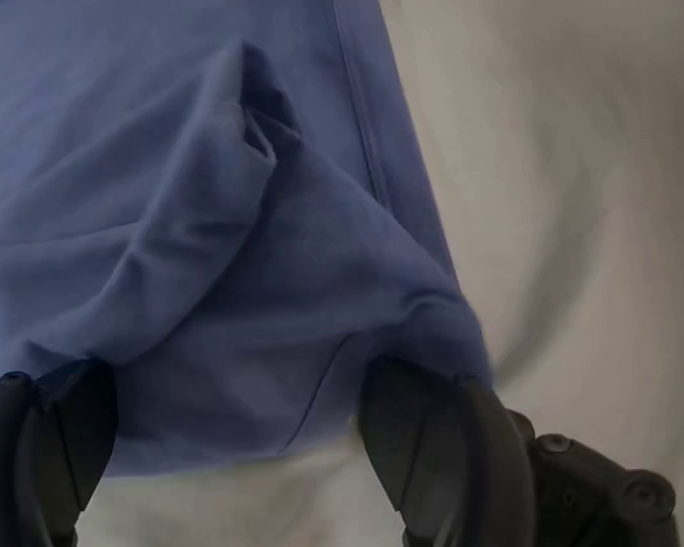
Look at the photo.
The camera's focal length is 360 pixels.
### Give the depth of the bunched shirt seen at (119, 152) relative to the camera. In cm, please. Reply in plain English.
Approximately 13.8 centimeters.

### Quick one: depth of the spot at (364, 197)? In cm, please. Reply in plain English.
Close to 13.1 centimeters.

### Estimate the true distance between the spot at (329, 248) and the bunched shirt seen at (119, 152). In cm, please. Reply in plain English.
Straight line: 10.8 centimeters.

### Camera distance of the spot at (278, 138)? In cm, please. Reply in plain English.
Depth: 13.4 centimeters.

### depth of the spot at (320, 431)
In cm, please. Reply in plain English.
The spot at (320, 431) sits about 13.1 centimeters away.

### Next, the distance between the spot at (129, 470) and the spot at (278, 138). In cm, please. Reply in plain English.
Approximately 15.4 centimeters.

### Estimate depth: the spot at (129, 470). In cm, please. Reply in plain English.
It's roughly 12.3 centimeters from the lens.

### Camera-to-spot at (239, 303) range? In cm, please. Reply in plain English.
It's 13.2 centimeters away.

